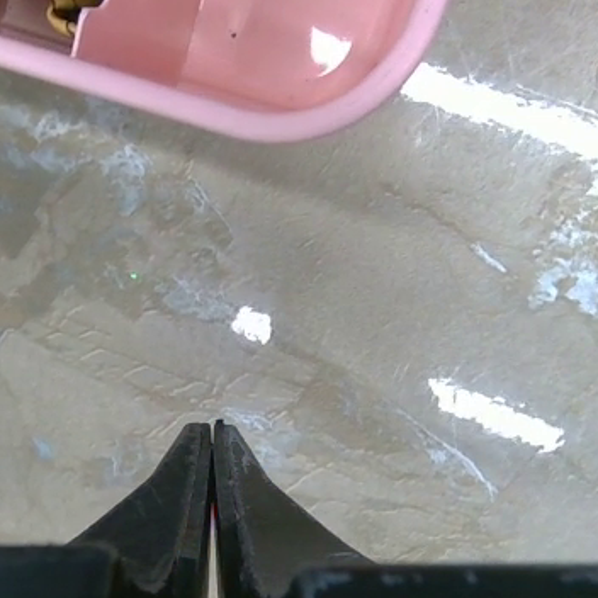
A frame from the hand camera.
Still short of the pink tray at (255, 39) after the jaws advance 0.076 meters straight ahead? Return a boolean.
true

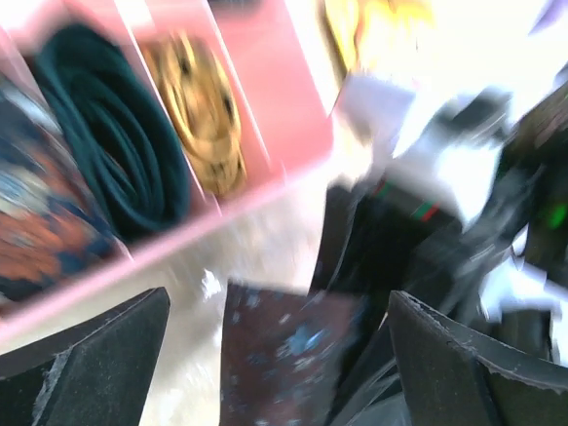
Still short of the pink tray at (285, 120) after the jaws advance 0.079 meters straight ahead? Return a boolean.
true

